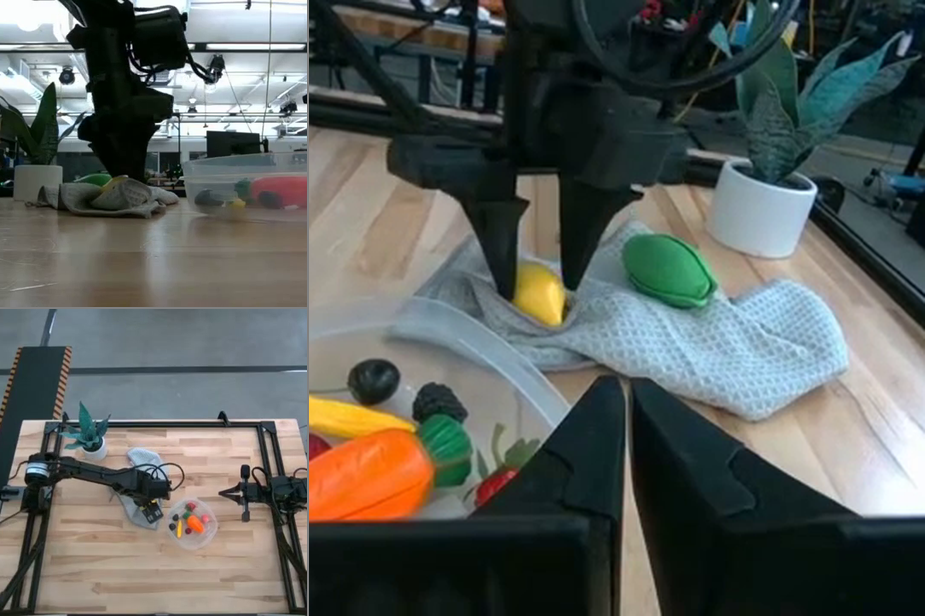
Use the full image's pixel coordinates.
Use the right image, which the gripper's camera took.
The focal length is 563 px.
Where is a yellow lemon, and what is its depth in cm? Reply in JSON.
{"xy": [538, 293], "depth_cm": 37.1}
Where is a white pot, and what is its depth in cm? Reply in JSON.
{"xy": [769, 193], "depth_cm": 54.5}
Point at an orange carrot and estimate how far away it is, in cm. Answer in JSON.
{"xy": [347, 479], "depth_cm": 19.6}
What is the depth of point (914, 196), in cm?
391.5
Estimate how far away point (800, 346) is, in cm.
39.9
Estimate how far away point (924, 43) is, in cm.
369.2
